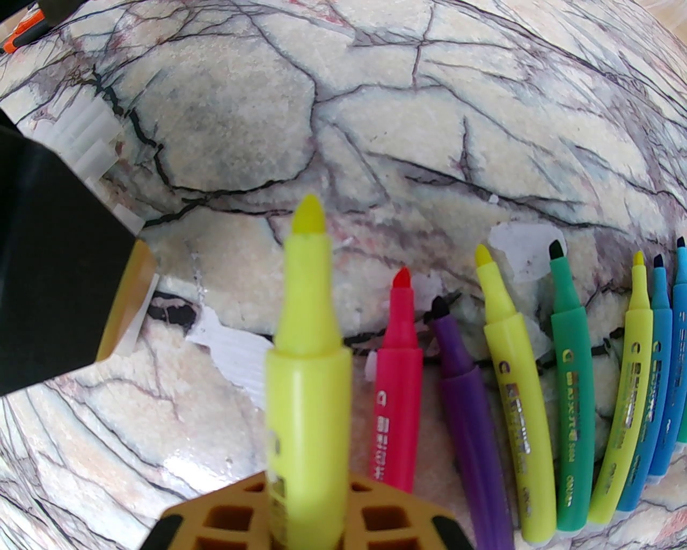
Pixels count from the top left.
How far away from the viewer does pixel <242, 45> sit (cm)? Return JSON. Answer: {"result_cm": 15.5}
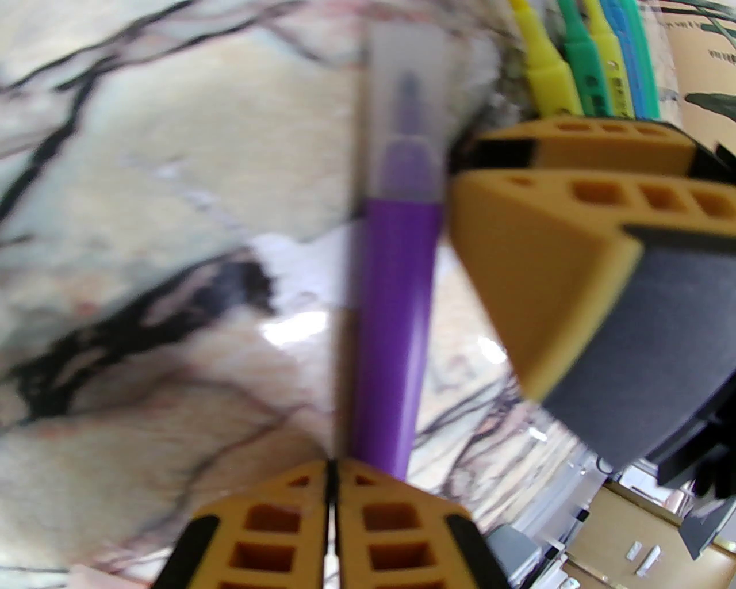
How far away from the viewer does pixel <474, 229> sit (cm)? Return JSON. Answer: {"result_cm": 6.8}
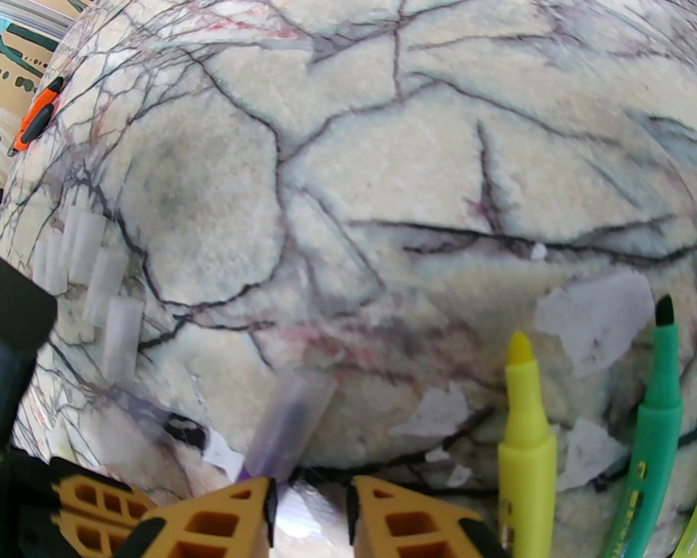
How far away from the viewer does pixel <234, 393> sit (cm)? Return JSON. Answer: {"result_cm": 11.7}
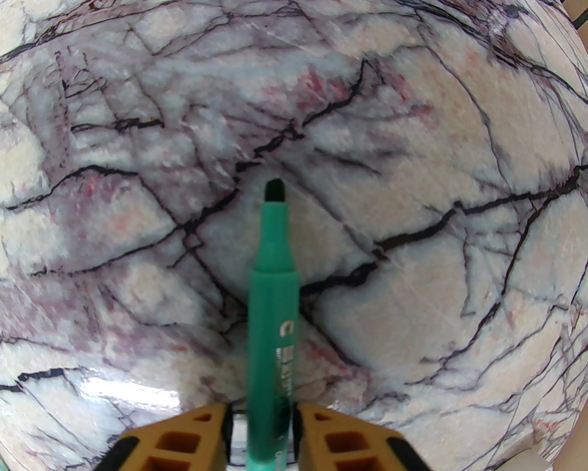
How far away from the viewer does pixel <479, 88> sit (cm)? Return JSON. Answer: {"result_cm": 9.8}
